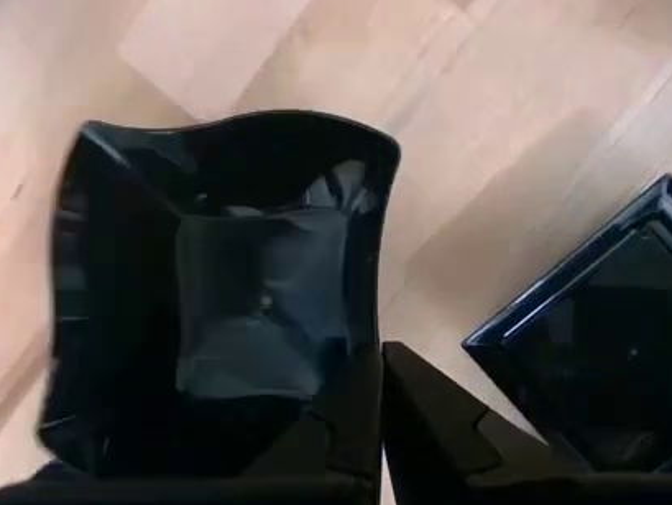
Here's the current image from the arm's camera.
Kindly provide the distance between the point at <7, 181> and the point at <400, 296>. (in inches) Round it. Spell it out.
five inches

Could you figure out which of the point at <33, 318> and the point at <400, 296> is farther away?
the point at <33, 318>

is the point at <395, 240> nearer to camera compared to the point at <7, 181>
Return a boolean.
true

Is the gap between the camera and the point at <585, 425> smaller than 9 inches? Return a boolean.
true

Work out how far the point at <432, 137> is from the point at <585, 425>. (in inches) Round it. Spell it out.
three inches

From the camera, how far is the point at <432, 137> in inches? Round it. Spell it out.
six inches

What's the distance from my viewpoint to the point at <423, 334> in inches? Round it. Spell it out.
six inches

